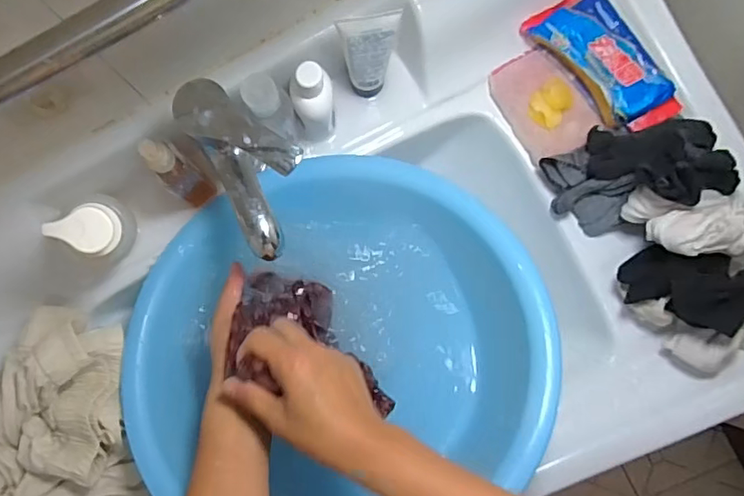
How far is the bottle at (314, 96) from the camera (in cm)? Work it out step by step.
Endpoints: (306, 61), (320, 142)
Real span ~ 7.5 cm
Apparent span = sqrt((320 - 306)**2 + (142 - 61)**2) = 82 px
Focal length ~ 540 px
Depth = focal length * real span / apparent span = 540 * 7.5 / 82 = 49.4 cm
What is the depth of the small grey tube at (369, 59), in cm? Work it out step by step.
Endpoints: (369, 14), (369, 98)
Real span ~ 7.4 cm
Apparent span = 98 - 14 = 84 px
Depth = focal length * real span / apparent span = 540 * 7.4 / 84 = 47.6 cm
